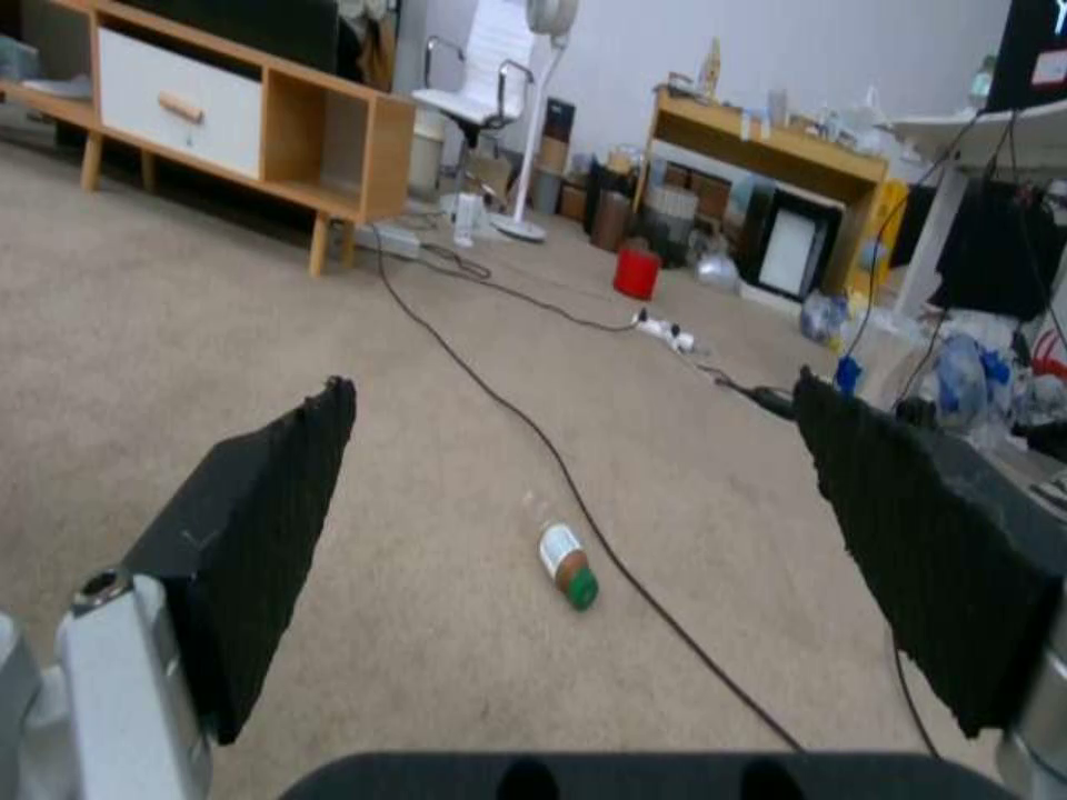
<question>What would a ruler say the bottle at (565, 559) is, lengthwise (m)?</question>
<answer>About 0.167 m.</answer>
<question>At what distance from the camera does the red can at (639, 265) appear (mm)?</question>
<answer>2231 mm from the camera.</answer>
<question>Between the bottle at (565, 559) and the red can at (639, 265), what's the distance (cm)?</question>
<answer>The distance is about 170.8 cm.</answer>
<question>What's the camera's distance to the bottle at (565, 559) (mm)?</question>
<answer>Roughly 666 mm from the viewpoint.</answer>
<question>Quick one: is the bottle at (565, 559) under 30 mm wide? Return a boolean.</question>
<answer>False</answer>
